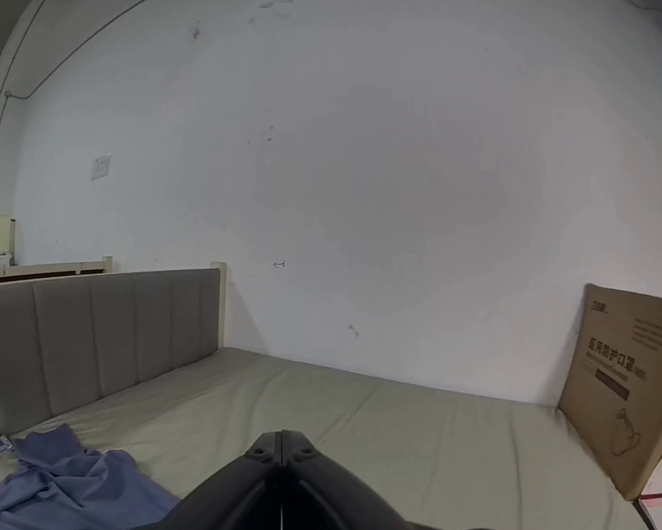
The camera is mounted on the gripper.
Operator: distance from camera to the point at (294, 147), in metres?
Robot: It's roughly 1.152 meters from the lens.
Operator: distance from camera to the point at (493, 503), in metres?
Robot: It's roughly 0.393 meters from the lens.
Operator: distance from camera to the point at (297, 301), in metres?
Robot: It's roughly 1.144 meters from the lens.
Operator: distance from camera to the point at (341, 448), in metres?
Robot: It's roughly 0.569 meters from the lens.
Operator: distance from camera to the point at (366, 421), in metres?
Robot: It's roughly 0.707 meters from the lens.
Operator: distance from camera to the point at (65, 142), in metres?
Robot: It's roughly 1.645 meters from the lens.
